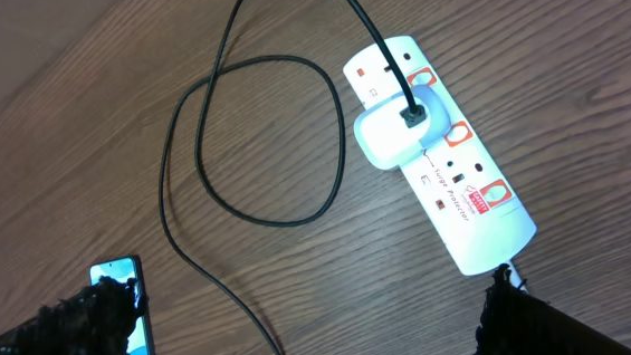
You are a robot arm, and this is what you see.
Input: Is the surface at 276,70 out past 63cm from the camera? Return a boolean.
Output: False
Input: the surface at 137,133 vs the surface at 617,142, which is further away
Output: surface at 137,133
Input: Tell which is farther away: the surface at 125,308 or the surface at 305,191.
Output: surface at 305,191
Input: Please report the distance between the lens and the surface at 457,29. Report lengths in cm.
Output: 31.4
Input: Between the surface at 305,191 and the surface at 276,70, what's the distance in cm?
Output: 12.9
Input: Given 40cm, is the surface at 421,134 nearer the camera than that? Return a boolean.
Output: True
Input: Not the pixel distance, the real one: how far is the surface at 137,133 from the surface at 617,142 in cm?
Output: 47.2
